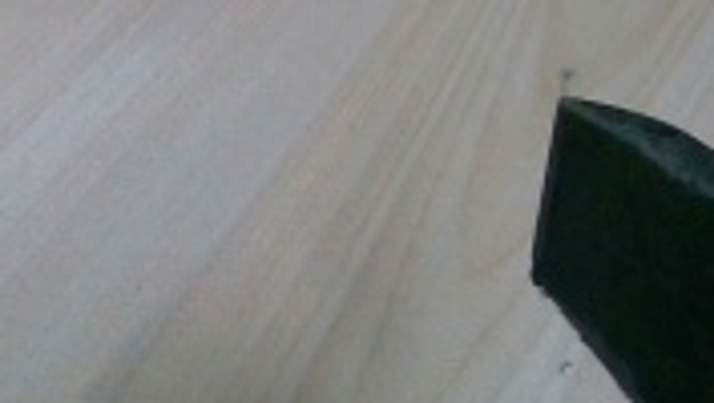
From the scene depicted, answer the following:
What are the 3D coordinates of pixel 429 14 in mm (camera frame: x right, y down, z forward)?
(15, -40, 190)

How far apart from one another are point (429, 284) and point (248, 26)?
0.06 m

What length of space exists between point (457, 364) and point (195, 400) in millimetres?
44

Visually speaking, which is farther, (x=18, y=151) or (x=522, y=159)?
(x=522, y=159)

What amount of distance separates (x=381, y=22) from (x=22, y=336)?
0.10 metres

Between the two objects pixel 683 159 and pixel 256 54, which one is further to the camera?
pixel 256 54

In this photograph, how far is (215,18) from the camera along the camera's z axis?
176mm

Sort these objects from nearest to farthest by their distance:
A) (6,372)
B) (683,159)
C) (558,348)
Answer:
(683,159) → (6,372) → (558,348)

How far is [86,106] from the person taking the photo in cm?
15.9

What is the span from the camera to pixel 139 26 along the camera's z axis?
0.561ft

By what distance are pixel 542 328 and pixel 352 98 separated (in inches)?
2.09

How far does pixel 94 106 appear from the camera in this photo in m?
0.16

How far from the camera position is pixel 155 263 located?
0.487 ft

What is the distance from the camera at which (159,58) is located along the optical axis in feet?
0.55

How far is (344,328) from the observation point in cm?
15.2

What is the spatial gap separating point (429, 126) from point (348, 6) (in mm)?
32

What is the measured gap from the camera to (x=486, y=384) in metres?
0.15

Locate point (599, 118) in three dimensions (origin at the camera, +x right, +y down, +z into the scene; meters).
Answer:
(0.023, -0.008, 0.092)

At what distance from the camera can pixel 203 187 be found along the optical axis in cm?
15.8

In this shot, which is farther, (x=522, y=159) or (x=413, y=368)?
(x=522, y=159)

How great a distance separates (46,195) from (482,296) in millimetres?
78

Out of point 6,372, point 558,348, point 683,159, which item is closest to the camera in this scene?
point 683,159

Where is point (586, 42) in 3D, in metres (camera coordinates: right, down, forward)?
(0.047, -0.034, 0.196)
